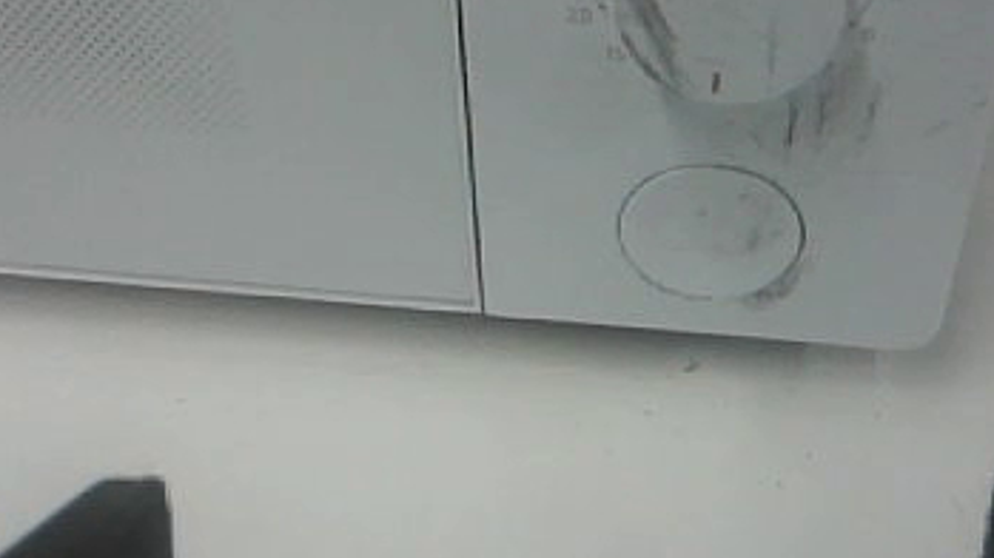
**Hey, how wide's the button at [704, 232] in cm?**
Something like 3.5 cm.

